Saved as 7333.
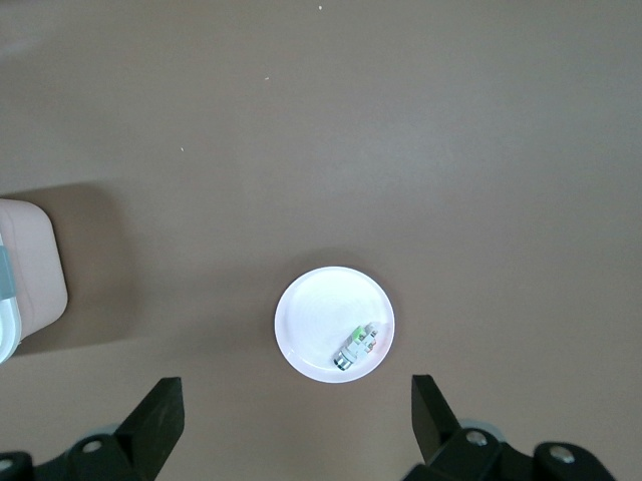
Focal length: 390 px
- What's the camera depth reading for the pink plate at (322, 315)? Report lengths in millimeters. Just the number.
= 603
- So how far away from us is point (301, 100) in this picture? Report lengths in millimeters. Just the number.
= 578
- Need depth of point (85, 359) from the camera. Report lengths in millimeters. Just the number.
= 627
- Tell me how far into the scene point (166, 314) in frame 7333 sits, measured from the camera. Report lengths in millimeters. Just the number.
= 617
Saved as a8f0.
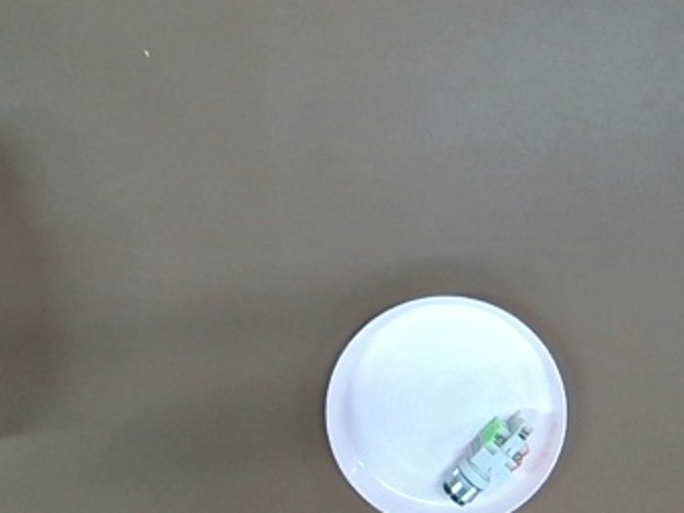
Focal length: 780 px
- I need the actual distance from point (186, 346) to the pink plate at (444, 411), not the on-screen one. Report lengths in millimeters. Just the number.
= 208
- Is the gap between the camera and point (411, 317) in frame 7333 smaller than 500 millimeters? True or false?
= false
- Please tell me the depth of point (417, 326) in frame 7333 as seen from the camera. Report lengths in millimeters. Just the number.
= 609
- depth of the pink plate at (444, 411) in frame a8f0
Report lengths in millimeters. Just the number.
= 601
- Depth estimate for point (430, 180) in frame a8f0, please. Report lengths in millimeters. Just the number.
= 590
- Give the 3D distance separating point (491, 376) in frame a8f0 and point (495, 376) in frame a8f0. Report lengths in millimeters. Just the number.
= 3
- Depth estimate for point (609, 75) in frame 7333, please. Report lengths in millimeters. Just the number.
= 563
